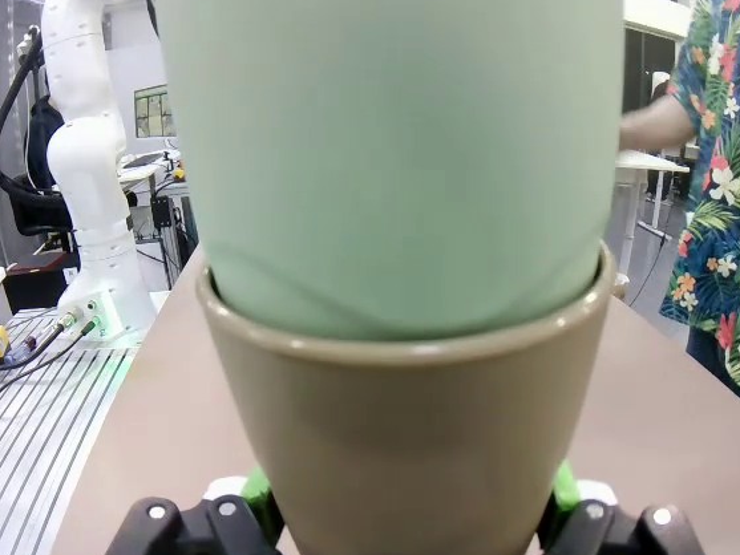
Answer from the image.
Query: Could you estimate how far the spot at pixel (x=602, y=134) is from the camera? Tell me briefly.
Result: Maybe 60 millimetres.
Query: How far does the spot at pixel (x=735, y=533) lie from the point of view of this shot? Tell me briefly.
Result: Around 226 millimetres.
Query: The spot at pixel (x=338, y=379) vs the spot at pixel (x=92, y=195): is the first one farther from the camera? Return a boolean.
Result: False
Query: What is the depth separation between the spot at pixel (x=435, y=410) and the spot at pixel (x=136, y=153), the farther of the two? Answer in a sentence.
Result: That's about 3146 millimetres.
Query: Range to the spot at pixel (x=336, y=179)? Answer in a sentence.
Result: I'd estimate 56 millimetres.
